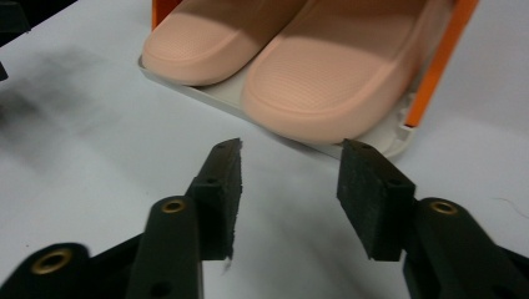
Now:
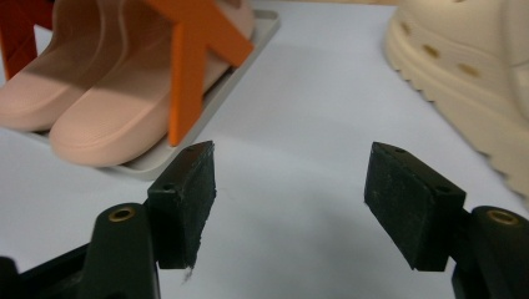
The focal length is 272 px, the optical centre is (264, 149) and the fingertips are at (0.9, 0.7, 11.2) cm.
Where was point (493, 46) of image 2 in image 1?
out of view
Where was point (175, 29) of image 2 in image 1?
out of view
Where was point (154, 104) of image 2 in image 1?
[393, 62]
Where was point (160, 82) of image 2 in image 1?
[387, 34]
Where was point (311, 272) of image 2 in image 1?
out of view
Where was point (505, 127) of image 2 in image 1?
out of view
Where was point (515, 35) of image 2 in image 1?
out of view
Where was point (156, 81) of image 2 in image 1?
[379, 32]
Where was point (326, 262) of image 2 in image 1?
out of view
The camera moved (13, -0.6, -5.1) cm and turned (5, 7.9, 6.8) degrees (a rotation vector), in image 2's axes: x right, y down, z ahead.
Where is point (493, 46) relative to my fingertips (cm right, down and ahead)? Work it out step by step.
Same point in image 1: out of view, so can't triangulate
Depth ≈ 15.7 cm
Right of the camera ≈ 13.4 cm
Down from the camera ≈ -6.0 cm
From the fingertips = (right, down, depth) − fingertips = (13.4, -6.0, 15.7) − (0.9, 0.7, 11.2) = (12.5, -6.7, 4.5) cm
Is that point where the fingertips would close? no
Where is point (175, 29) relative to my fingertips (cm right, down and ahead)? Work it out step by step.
Same point in image 1: out of view, so can't triangulate
Depth ≈ 18.5 cm
Right of the camera = (x − centre x) × depth / focal length = (175 − 264) × 18.5 / 272 = -6.1 cm
Down from the camera = (y − centre y) × depth / focal length = (29 − 149) × 18.5 / 272 = -8.2 cm
From the fingertips = (right, down, depth) − fingertips = (-6.1, -8.2, 18.5) − (0.9, 0.7, 11.2) = (-7.0, -8.9, 7.3) cm
Is that point where the fingertips would close? no
